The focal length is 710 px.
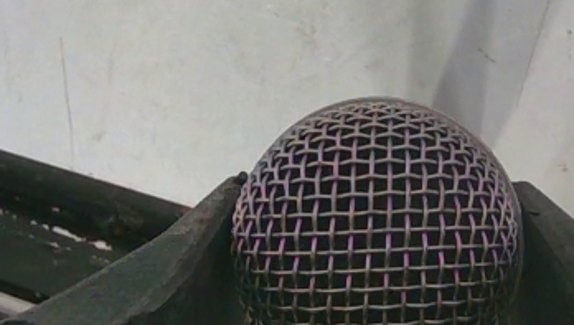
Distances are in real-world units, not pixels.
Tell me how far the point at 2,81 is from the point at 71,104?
4.8 cm

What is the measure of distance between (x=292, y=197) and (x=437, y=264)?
0.084ft

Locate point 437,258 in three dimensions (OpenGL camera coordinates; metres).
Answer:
(0.023, -0.015, -0.109)

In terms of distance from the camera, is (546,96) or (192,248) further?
(546,96)

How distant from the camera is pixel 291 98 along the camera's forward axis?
1.229 feet

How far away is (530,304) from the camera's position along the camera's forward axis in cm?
12.0

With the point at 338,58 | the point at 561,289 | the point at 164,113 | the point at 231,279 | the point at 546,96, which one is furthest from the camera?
the point at 164,113

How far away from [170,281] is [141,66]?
12.68 inches

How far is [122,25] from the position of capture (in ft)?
1.33

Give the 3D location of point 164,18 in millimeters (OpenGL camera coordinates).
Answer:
(-66, 79, -397)

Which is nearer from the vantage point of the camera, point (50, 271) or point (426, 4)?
point (426, 4)

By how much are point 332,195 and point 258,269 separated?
0.02 meters

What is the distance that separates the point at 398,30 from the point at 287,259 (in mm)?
255

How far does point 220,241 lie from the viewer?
0.389ft

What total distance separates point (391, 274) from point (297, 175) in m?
0.02

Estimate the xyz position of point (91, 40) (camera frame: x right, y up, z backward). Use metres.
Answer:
(-0.108, 0.069, -0.415)

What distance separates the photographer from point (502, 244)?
0.11m

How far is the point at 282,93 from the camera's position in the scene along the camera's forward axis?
37.6 centimetres

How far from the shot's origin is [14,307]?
0.45 m

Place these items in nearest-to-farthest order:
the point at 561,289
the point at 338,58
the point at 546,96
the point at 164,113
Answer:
the point at 561,289, the point at 546,96, the point at 338,58, the point at 164,113

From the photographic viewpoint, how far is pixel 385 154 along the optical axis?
116 millimetres

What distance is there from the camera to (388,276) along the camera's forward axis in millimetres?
109

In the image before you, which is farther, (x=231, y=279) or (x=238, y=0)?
(x=238, y=0)
